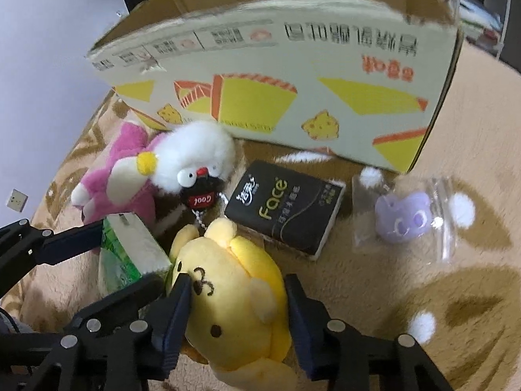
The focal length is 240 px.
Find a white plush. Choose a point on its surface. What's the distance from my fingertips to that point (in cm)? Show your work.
Where the fingertips would meet: pixel (239, 285), depth ≈ 12.9 cm
White plush: pixel (197, 145), depth ≈ 14.8 cm
Forward = object depth − fingertip depth = 14.8 − 12.9 = 1.9 cm
Right of the fingertips ≈ -2.6 cm
Down from the fingertips ≈ -8.2 cm
Straight-line distance = √(forward² + right² + down²) = √(1.9² + (-2.6)² + (-8.2)²) = 8.8 cm
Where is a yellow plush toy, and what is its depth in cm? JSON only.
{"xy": [237, 328], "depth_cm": 9.9}
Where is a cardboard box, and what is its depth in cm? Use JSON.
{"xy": [322, 54], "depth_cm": 8.4}
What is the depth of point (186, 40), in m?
0.102
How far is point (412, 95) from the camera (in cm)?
7.9
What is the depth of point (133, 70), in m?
0.141
